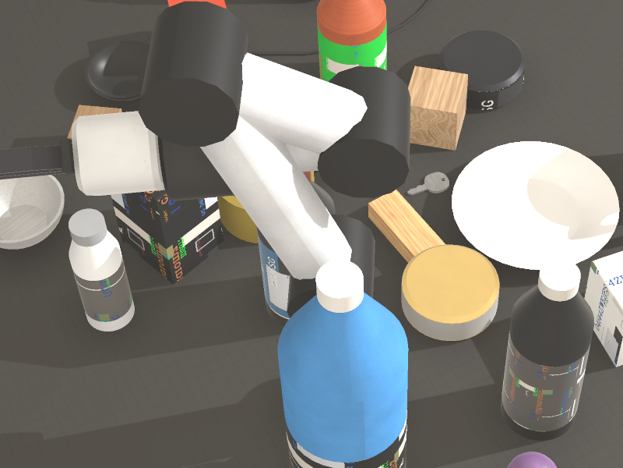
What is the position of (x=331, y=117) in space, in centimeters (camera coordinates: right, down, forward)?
(1.3, -7.6, 91.5)

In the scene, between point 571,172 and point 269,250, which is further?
point 571,172

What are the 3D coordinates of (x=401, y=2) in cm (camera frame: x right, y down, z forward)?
(9.6, -24.6, 148.6)

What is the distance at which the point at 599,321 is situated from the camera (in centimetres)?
119.8

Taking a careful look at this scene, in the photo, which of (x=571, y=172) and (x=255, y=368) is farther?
(x=571, y=172)

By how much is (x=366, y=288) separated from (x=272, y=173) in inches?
5.28

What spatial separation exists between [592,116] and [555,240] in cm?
16.4

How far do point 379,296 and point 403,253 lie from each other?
49 millimetres

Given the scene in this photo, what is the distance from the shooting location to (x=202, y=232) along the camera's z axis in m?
1.254

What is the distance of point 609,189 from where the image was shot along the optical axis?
129.1 cm

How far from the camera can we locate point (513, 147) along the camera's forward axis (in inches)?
52.29

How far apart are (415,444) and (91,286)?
0.303m

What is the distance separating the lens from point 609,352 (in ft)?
3.926

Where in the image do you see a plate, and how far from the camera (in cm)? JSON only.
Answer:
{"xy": [535, 204], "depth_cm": 130.2}

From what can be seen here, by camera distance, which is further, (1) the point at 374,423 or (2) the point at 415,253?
(2) the point at 415,253

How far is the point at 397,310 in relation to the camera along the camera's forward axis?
1240 mm

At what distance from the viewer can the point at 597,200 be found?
50.83 inches

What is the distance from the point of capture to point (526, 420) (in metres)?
1.134
